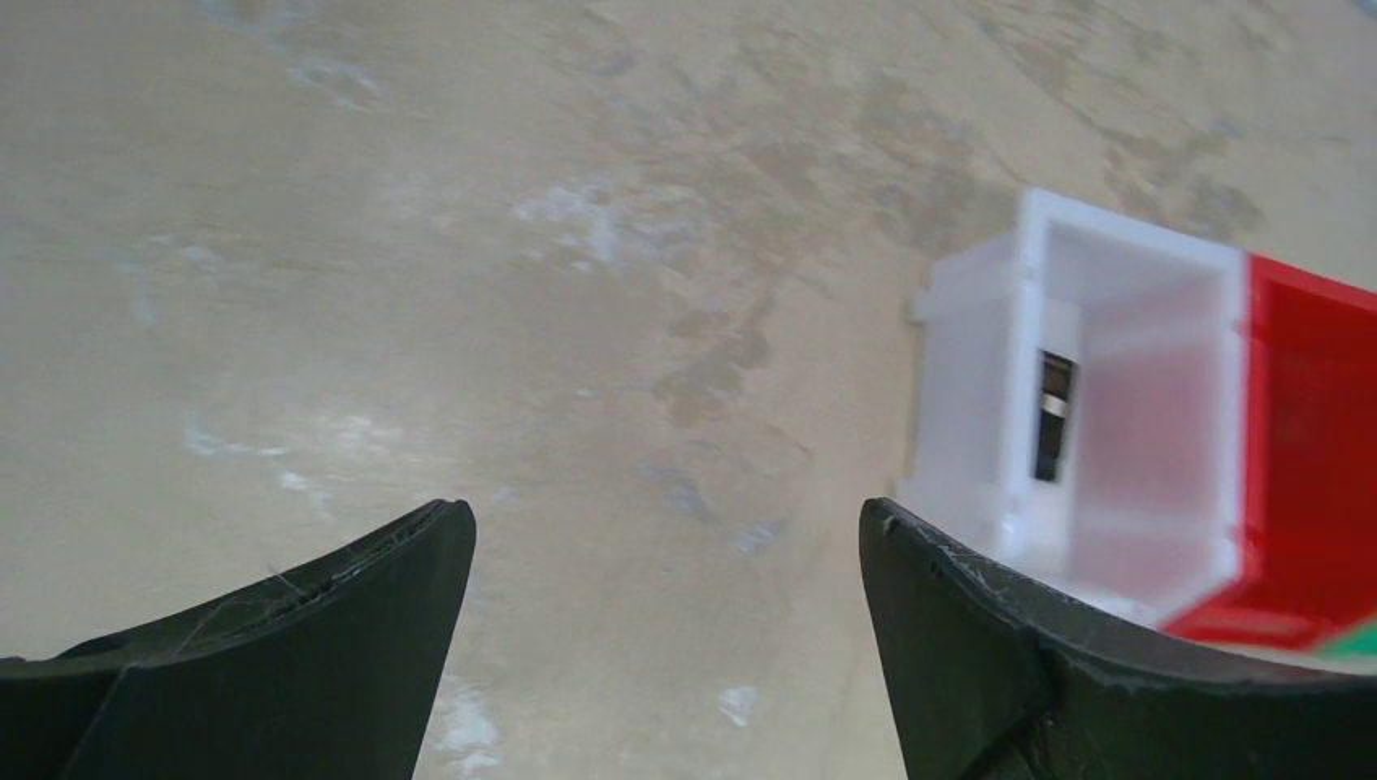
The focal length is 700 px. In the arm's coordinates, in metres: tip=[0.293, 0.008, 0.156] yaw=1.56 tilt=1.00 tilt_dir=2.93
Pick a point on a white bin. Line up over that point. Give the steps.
White bin: at (1096, 288)
Where the gripper would land: (572, 503)
Offset right in the image ≈ 0.244 m
Offset up in the image ≈ 0.104 m
Image right, in the arm's axes = (cos(yaw), sin(yaw)) = (cos(1.56), sin(1.56)) = (0.011, 1.000)
Image up, in the arm's axes = (-sin(yaw), cos(yaw)) = (-1.000, 0.011)
Move = offset right * image right + offset up * image up = 0.244 * (0.011, 1.000) + 0.104 * (-1.000, 0.011) = (-0.101, 0.245) m
Target = tip + move = (0.293, 0.008) + (-0.101, 0.245) = (0.192, 0.253) m
Length of the move = sqrt((-0.101)^2 + 0.245^2) = 0.265 m
Already lined up (within 0.02 m)? 0.265 >= 0.02, so no
